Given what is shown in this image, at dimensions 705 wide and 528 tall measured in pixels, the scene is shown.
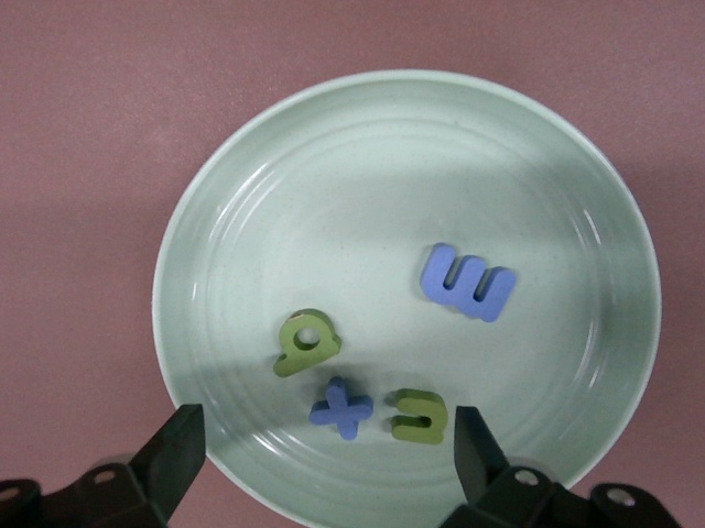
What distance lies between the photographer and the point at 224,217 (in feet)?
0.578

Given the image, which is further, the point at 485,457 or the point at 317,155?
the point at 317,155

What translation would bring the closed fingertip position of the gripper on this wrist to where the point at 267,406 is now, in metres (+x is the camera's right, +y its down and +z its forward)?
(-0.032, 0.003, 0.038)

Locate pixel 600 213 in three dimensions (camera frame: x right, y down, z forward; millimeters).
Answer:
(93, -21, 162)

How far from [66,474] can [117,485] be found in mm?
167

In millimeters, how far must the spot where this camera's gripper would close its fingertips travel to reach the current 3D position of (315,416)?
34

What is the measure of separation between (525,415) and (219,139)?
0.603 feet

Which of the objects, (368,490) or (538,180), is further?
(368,490)

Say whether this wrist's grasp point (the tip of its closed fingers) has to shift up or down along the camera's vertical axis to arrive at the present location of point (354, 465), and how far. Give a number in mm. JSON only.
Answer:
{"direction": "down", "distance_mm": 34}

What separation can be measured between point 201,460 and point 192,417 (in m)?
0.020

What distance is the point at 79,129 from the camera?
181 mm

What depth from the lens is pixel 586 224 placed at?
0.169 m

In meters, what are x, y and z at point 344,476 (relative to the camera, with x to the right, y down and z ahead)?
(-0.006, 0.102, 0.207)

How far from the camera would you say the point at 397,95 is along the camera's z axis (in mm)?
155

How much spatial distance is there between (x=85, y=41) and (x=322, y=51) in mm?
97

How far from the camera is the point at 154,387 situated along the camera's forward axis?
21.0cm

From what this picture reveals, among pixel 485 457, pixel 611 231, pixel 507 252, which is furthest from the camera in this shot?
pixel 507 252

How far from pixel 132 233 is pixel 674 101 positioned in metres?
0.236

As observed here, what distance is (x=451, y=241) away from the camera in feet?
0.602

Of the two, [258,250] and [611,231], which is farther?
[258,250]

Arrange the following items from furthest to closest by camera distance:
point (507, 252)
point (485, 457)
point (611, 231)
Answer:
point (507, 252) > point (611, 231) > point (485, 457)

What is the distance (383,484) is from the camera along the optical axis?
20.6 centimetres

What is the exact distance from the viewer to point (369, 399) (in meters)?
0.199

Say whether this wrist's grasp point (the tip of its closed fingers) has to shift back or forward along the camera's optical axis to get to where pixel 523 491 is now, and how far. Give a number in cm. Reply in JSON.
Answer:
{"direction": "back", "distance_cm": 6.5}

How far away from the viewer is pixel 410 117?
0.542ft

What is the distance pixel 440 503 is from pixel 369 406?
59 mm

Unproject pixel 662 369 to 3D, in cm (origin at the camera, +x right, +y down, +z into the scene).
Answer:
(14.4, 4.7, 19.8)
